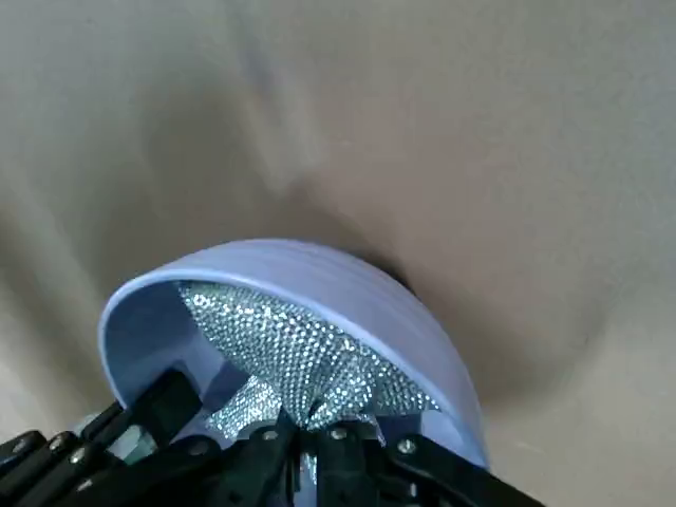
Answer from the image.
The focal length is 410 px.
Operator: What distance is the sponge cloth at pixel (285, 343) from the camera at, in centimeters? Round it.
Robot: Roughly 12 centimeters.
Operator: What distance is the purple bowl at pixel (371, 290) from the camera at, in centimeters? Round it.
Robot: Roughly 11 centimeters.
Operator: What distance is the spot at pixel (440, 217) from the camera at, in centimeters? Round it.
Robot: Roughly 13 centimeters.
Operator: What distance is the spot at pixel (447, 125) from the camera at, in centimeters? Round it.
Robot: Roughly 12 centimeters.
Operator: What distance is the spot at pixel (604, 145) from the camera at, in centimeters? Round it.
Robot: Roughly 10 centimeters.
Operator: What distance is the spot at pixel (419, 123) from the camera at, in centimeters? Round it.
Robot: Roughly 12 centimeters.
